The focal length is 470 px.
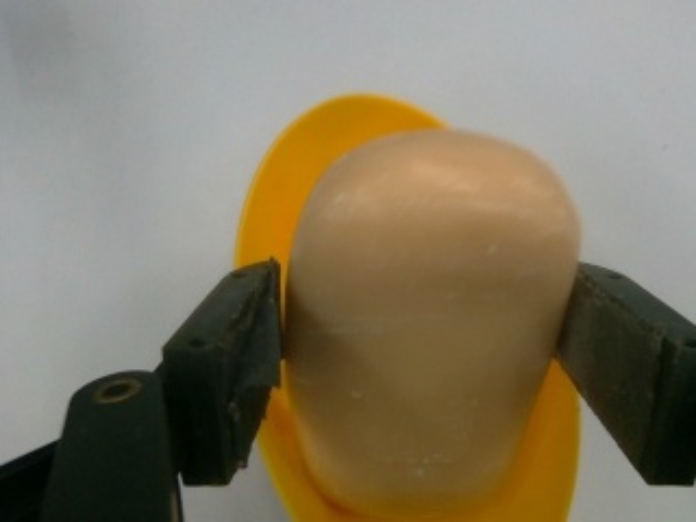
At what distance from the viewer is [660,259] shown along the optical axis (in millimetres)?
167

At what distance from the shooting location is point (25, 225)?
19.2 cm

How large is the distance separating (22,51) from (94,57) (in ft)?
0.112

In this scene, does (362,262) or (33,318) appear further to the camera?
(33,318)

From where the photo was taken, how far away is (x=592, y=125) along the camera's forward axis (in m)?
0.188

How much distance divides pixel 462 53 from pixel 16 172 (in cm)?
19.3

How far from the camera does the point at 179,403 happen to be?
68 millimetres

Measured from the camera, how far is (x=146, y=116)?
20.5 centimetres

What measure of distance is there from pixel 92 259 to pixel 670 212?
0.725 feet

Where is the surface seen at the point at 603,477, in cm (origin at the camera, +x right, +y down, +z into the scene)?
(8.1, 6.9, 14.5)

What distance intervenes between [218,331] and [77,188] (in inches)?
6.26

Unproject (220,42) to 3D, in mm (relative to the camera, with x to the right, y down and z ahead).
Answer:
(-57, -98, 216)

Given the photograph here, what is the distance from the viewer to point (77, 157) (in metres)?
0.201

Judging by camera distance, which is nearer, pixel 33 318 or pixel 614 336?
pixel 614 336

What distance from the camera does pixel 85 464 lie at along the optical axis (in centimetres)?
5.4

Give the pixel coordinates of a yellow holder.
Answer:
[277,196]

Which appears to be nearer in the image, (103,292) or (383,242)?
(383,242)

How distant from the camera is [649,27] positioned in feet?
0.661
